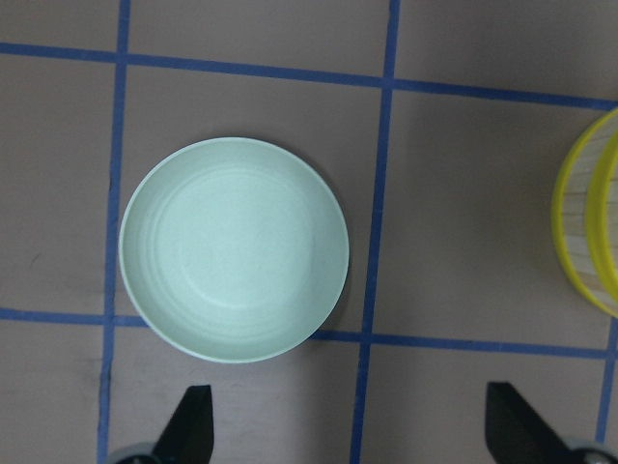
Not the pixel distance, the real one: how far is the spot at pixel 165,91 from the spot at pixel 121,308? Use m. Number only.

0.206

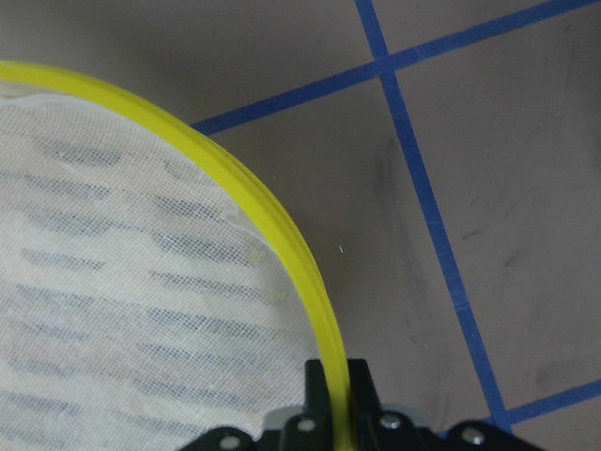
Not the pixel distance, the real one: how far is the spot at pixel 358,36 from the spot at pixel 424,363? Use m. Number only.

0.211

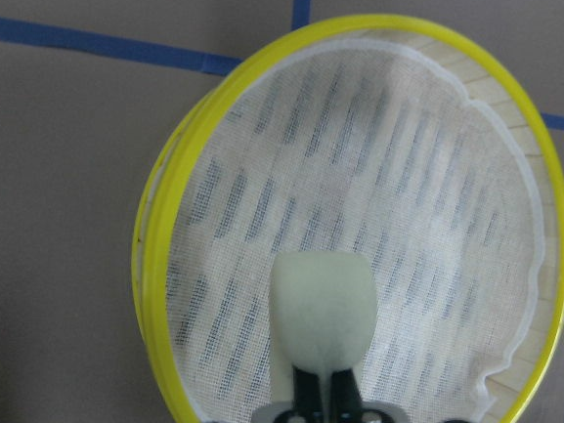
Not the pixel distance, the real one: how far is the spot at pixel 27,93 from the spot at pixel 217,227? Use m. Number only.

0.100

